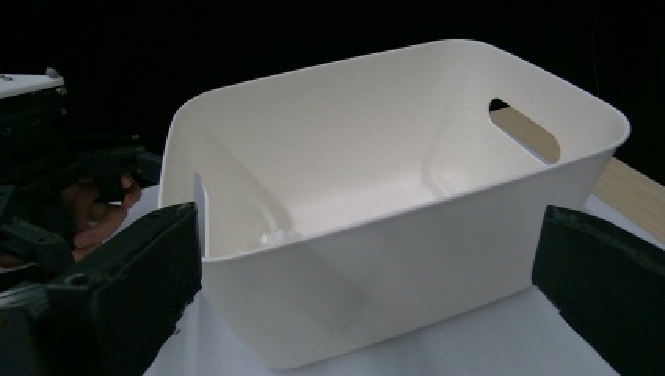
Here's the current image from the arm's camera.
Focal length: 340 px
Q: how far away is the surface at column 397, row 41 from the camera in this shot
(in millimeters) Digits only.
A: 758
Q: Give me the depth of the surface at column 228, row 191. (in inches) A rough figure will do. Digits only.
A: 11
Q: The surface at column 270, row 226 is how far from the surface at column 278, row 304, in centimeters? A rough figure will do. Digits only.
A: 16
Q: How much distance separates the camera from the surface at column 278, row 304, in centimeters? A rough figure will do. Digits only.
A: 18
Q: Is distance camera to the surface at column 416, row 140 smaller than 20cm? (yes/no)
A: No.
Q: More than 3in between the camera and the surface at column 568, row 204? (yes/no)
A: Yes.
